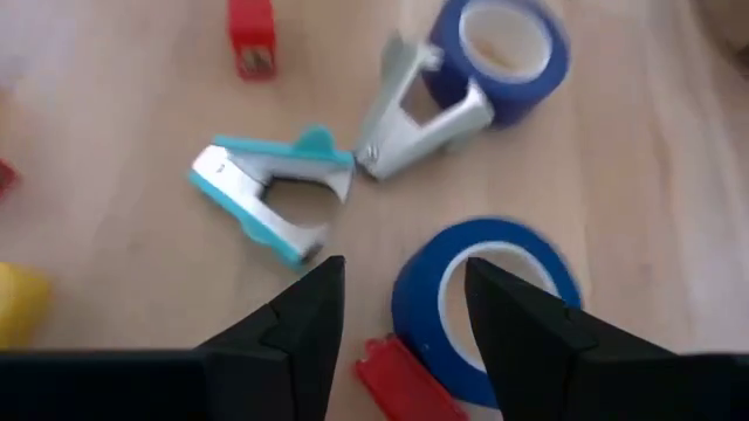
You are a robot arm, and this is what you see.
How much space is there between your fingertips and the blue tape roll at pixel column 513, row 95? (Unit: inches) Leave out the unit. 3.6
